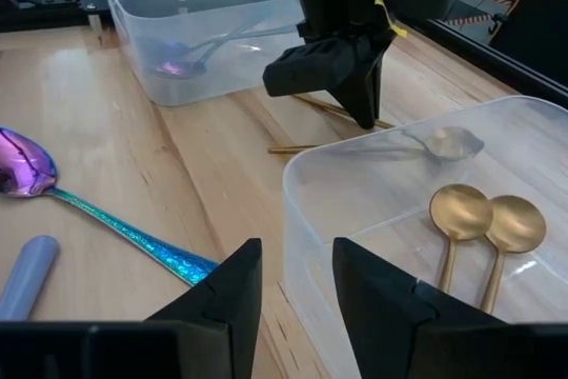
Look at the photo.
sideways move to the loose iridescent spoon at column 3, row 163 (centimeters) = 18.2 left
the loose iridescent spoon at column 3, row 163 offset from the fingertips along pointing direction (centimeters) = 11.4
